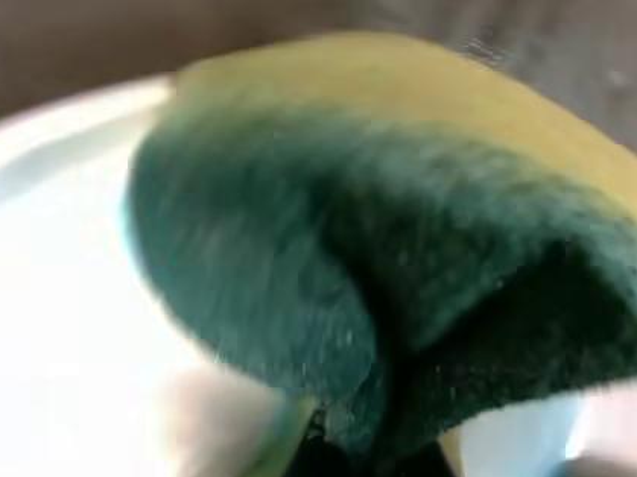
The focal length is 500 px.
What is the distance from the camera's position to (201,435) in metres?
0.100

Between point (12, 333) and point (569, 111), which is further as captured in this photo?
point (569, 111)

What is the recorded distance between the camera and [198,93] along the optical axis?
81mm

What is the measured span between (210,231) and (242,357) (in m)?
0.025

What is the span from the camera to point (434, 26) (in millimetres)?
93

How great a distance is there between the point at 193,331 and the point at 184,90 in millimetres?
43

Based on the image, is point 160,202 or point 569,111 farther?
point 569,111

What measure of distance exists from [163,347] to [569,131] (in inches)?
3.83

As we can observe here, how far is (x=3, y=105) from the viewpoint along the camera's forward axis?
0.075 m

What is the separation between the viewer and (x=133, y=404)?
0.095m

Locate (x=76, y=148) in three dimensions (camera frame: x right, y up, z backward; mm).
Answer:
(-36, 14, -78)

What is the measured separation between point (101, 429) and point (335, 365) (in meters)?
0.045

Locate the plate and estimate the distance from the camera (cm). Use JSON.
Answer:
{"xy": [8, 324], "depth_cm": 8.4}

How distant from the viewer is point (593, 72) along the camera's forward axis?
0.356 feet

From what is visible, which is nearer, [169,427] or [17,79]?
[17,79]

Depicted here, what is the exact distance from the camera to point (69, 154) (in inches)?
3.09

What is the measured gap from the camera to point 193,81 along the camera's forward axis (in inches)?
3.17

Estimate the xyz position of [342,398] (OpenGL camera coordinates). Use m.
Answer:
(0.005, -0.029, -0.089)
